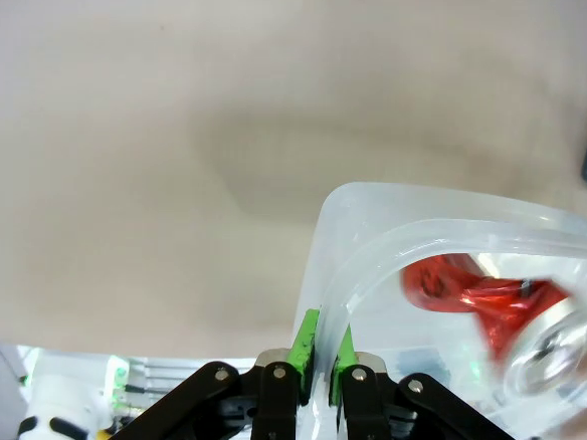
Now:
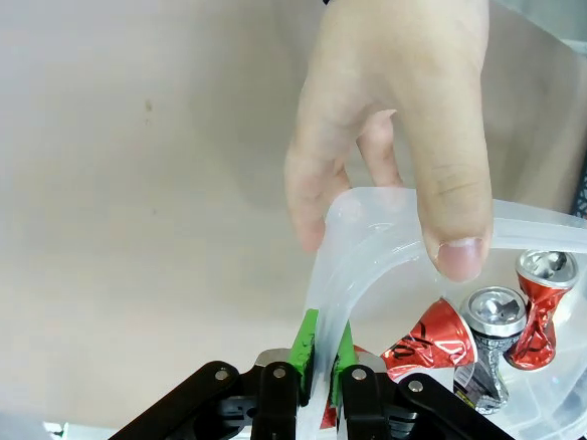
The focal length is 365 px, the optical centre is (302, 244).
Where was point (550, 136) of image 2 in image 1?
[571, 26]
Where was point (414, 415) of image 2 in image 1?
on the gripper
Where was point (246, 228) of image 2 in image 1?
[262, 54]
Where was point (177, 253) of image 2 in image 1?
[177, 82]
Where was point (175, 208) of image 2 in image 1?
[182, 26]
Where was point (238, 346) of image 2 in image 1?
[241, 219]
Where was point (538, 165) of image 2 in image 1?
[563, 52]
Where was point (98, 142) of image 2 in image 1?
out of view
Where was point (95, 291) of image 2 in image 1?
[72, 137]
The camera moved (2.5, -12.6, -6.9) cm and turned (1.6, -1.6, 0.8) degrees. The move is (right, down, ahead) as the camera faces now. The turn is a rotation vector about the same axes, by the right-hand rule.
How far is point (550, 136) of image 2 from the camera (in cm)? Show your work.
In image 1: (571, 26)
Lens distortion: too large to triangulate
Estimated depth ~ 35.9 cm
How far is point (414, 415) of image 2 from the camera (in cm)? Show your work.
In image 1: it moves with the camera, so can't triangulate
Estimated depth ~ 9.8 cm
